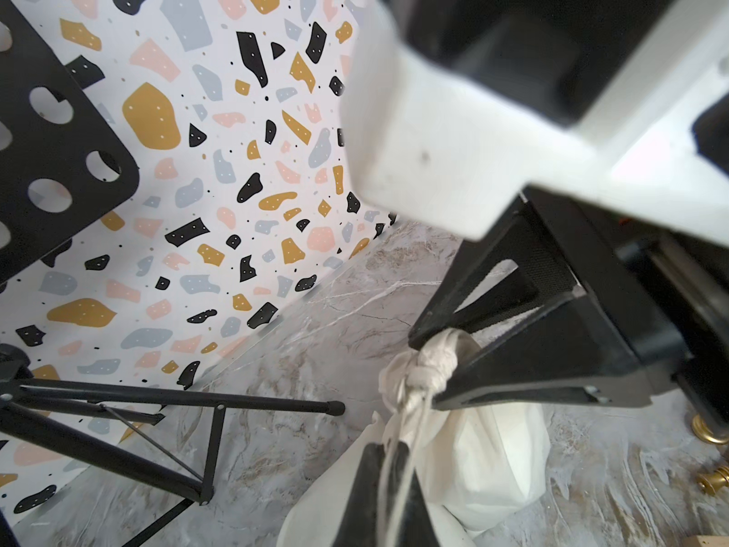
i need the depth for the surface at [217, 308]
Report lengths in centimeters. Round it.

53 cm

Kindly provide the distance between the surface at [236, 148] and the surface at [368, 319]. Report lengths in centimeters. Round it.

31 cm

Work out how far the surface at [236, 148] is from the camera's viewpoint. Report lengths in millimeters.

456 mm

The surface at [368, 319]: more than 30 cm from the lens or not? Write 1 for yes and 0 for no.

1

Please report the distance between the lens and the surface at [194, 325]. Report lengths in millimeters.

517 mm

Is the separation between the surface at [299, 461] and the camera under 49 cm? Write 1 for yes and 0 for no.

1

